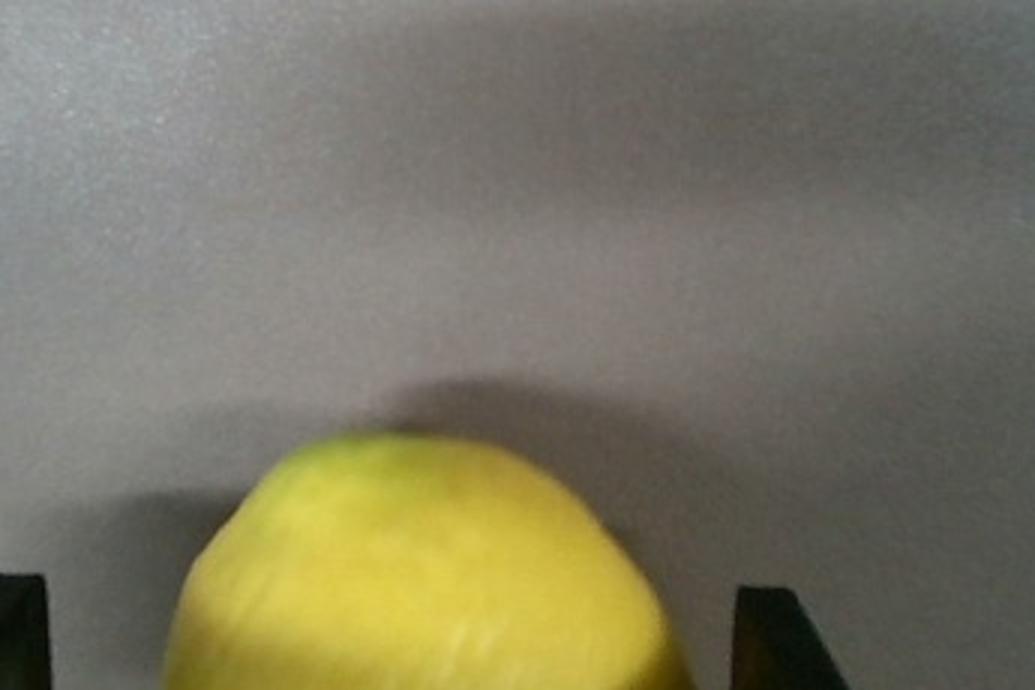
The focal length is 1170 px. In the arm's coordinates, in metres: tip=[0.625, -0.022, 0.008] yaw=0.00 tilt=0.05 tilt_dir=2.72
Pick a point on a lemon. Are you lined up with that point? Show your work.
Lemon: pixel (442, 655)
Spot straight below the gripper: (392, 641)
Offset right in the picture ≈ 0.010 m
Offset up in the picture ≈ 0.016 m
Picture right, in the arm's axes = (cos(yaw), sin(yaw)) = (cos(0.00), sin(0.00)) = (1.000, 0.000)
Picture up, in the arm's axes = (-sin(yaw), cos(yaw)) = (0.000, 1.000)
Move = offset right * picture right + offset up * picture up = 0.010 * (1.000, 0.000) + 0.016 * (0.000, 1.000) = (0.010, 0.016) m
New position = tip + move = (0.625, -0.022) + (0.010, 0.016) = (0.635, -0.006) m
Distance to move = sqrt(0.010^2 + 0.016^2) = 0.019 m
Lined up (within 0.02 m)? 0.019 < 0.02, so yes
